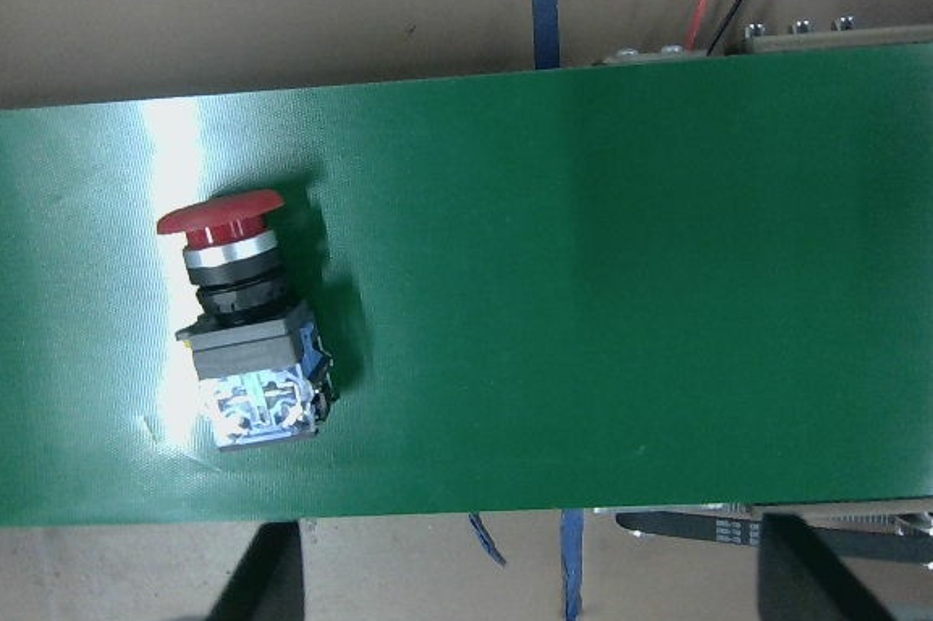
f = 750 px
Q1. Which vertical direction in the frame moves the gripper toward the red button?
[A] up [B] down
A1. A

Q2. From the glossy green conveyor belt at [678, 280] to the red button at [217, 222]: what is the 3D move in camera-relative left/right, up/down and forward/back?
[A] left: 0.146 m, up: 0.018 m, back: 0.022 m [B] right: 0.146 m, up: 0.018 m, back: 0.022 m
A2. A

